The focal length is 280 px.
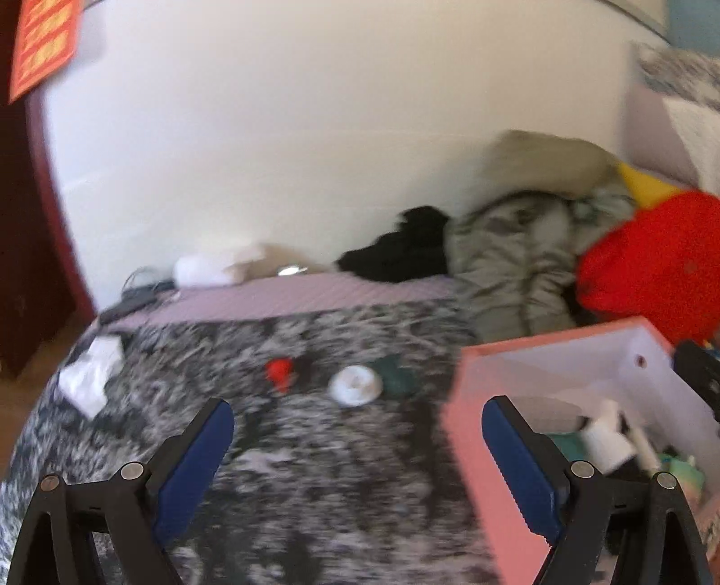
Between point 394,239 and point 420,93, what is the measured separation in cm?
35.9

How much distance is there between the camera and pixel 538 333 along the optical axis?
1.591ft

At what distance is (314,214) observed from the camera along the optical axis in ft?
2.329

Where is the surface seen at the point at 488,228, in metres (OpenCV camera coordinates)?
(0.222, -0.127, 0.472)

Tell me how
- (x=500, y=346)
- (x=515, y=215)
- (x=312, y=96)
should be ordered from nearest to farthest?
(x=500, y=346)
(x=515, y=215)
(x=312, y=96)

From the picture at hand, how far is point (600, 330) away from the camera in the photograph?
0.320 meters

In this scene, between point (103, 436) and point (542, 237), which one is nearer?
point (103, 436)

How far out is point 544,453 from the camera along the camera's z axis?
0.230 feet

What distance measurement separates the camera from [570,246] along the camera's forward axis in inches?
19.25

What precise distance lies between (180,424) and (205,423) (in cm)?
38.4

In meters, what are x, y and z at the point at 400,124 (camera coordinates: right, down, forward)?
(0.106, -0.407, 0.612)

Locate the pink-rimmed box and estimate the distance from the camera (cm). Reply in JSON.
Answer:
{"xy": [473, 473], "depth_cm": 29.1}

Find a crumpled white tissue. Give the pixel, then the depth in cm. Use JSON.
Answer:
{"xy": [92, 376], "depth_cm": 37.5}

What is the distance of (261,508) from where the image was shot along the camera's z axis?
292 mm

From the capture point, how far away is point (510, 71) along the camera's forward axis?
538 millimetres

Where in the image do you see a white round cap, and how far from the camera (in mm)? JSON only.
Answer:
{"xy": [356, 386], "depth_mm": 423}

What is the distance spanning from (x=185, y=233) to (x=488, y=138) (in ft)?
2.581

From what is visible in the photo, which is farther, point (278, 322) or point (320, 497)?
point (278, 322)

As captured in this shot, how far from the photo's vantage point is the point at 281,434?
1.252 feet

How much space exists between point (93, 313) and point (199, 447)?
1034 mm
